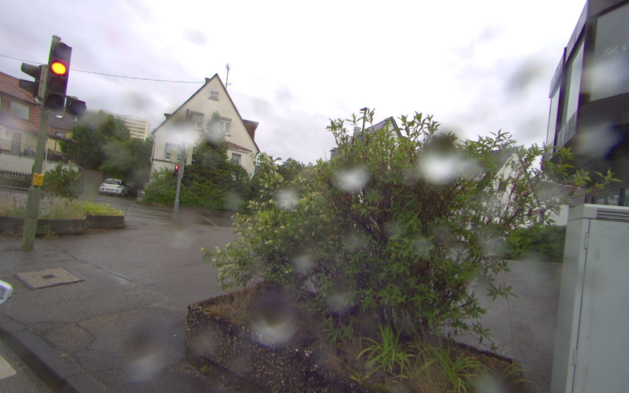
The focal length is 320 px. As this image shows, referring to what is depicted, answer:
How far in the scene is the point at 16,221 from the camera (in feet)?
20.7

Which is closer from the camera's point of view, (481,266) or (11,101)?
(481,266)

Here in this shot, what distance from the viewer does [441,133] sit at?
233 cm

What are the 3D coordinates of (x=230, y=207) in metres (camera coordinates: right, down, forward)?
(-6.56, 0.13, 24.81)

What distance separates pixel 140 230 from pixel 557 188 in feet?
31.6

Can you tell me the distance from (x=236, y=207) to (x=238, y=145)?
5.99 m

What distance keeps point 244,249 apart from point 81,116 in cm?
417

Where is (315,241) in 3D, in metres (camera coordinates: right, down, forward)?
(0.00, 0.31, 2.86)

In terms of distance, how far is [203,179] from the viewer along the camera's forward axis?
24.5 meters

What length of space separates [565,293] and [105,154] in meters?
41.7

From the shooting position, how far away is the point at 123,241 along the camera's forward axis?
7132mm

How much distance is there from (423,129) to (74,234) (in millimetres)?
7814

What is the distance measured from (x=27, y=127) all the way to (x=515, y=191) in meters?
37.5

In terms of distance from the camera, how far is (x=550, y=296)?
6256 millimetres

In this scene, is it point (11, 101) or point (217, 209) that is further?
point (11, 101)

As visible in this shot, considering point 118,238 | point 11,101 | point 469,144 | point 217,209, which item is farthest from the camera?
point 11,101

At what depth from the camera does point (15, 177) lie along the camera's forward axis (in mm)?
21108

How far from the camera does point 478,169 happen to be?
2.07 metres

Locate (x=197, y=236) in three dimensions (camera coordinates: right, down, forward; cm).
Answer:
(-333, 85, 907)

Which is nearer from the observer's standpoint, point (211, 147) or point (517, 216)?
point (517, 216)

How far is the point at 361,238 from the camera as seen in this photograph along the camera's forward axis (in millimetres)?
2687

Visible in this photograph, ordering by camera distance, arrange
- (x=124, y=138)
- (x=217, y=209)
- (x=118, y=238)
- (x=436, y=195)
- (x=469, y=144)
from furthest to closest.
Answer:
1. (x=124, y=138)
2. (x=217, y=209)
3. (x=118, y=238)
4. (x=469, y=144)
5. (x=436, y=195)

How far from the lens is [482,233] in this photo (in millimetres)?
2319
